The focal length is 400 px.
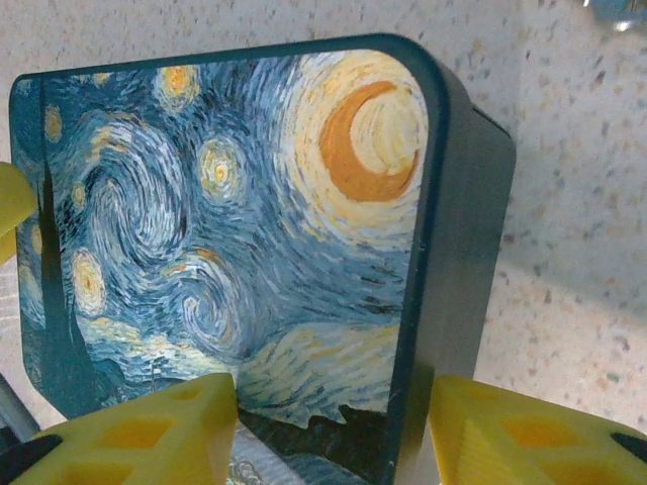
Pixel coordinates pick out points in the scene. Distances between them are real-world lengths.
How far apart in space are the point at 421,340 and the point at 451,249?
0.02 meters

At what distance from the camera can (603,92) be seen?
0.11m

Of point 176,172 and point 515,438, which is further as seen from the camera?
point 176,172

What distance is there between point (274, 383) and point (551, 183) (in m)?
0.10

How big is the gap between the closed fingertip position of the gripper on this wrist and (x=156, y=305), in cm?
5.3

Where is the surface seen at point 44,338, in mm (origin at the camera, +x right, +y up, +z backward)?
(-110, -36, -154)

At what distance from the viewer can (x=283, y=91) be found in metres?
0.08

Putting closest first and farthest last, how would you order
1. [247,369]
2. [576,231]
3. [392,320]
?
[392,320], [247,369], [576,231]

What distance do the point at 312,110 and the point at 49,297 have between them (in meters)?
0.14

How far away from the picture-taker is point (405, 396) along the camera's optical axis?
6.9 cm

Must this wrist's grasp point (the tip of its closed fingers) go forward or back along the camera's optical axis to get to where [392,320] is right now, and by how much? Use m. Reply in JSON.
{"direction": "back", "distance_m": 0.025}

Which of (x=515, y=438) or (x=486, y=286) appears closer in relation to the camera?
(x=515, y=438)

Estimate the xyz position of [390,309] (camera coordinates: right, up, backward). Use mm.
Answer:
(11, -11, -68)

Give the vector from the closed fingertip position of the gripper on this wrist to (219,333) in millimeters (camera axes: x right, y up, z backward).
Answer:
(-26, 14, -1)

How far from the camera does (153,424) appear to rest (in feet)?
0.24

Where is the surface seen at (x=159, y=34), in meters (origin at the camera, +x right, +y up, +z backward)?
(-0.092, 0.118, -0.218)

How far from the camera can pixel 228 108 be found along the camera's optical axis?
0.08 m

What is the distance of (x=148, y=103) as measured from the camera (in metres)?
0.10

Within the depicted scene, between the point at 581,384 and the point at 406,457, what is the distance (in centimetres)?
7.5

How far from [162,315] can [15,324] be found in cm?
40.2

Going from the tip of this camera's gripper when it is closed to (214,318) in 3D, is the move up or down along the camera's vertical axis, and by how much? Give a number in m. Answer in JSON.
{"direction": "up", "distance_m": 0.017}

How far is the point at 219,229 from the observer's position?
0.09 metres

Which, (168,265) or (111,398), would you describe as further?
(111,398)

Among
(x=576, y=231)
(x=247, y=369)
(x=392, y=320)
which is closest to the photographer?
(x=392, y=320)

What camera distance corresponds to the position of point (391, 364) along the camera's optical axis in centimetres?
6.9

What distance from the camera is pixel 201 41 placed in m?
0.20
